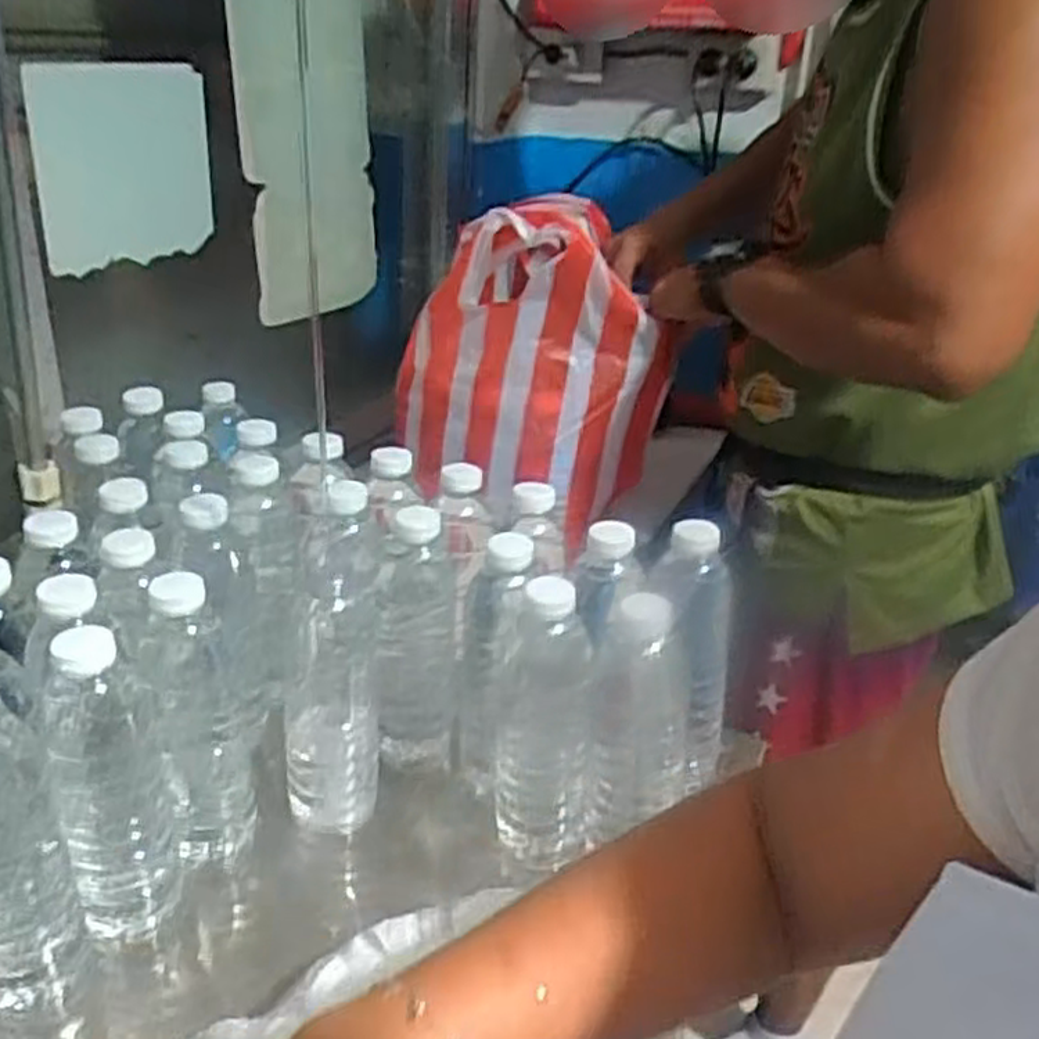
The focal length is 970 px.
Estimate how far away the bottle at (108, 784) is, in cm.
56.0
